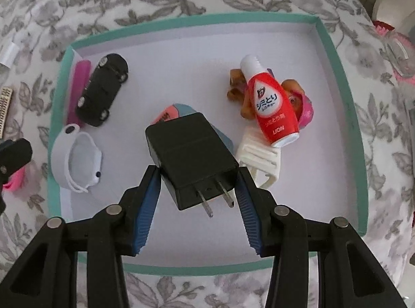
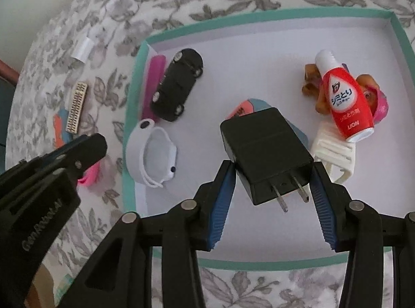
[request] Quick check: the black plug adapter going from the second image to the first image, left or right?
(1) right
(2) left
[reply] (2)
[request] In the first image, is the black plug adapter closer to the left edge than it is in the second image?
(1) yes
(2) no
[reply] (1)
